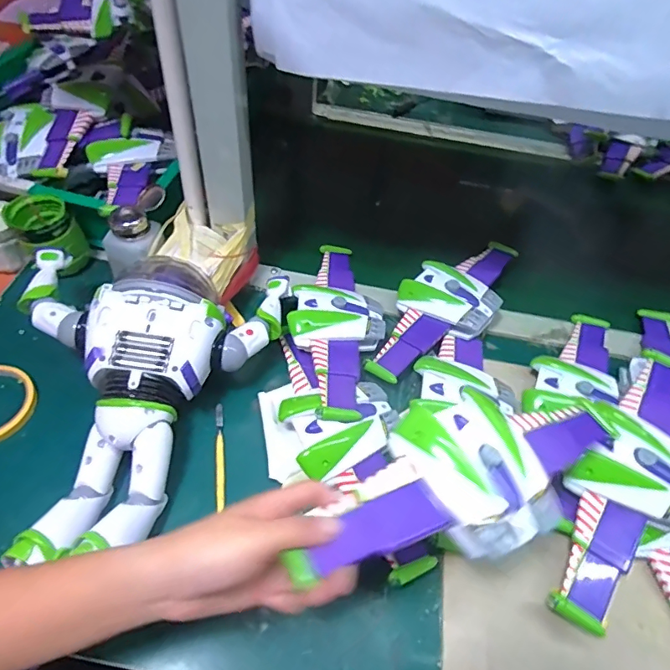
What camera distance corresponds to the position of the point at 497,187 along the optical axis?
1.03 metres

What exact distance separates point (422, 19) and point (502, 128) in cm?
60.0

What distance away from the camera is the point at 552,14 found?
34.5cm

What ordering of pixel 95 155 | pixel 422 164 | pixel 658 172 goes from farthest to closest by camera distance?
pixel 422 164
pixel 658 172
pixel 95 155

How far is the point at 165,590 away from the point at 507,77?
1.424ft

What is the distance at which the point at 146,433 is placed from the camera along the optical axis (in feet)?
1.35

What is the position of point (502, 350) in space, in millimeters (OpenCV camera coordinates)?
(203, 19, 579)

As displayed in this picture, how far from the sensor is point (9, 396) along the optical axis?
0.48 metres

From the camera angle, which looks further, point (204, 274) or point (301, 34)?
point (204, 274)

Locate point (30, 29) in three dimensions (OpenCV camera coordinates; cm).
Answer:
(-46.5, -46.7, 72.7)

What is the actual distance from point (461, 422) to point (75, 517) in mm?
315

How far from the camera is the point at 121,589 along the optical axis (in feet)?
0.85

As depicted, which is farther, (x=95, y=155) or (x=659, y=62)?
(x=95, y=155)

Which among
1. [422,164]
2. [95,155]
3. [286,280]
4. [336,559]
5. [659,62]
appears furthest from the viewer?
[422,164]

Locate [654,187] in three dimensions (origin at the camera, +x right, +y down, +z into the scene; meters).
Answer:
(0.591, -0.273, 0.880)

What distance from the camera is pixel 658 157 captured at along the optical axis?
845 mm

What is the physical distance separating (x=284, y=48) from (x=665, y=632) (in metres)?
0.57

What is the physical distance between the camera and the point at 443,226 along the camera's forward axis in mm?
1095

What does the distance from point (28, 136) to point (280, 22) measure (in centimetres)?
41.0

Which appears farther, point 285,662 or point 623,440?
point 623,440

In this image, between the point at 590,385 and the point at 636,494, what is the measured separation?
12.0 cm

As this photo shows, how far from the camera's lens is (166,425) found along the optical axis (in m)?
0.42

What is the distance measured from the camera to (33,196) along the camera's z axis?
20.82 inches
